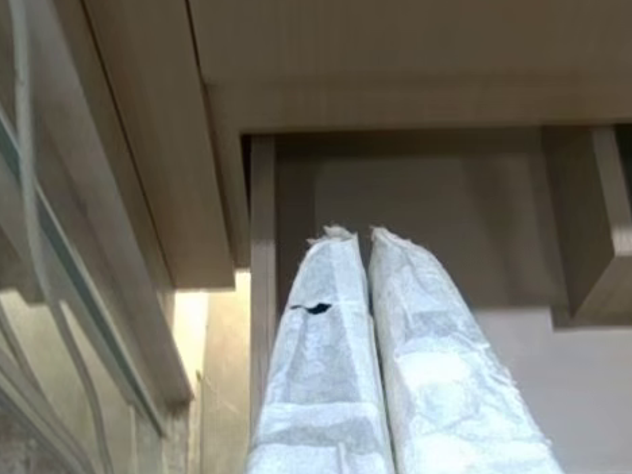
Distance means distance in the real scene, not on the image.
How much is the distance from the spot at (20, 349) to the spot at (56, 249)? 9.5 centimeters
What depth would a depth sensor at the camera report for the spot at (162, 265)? 69.7 centimeters
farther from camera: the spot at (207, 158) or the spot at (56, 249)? The spot at (207, 158)
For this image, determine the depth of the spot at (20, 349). 40.3 centimeters
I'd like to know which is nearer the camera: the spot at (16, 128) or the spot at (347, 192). The spot at (16, 128)
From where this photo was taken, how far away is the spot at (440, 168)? 76.9 centimeters
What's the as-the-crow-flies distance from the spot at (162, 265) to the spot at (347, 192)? 17.0 centimeters
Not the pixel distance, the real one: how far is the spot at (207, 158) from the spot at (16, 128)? 22.1 centimeters
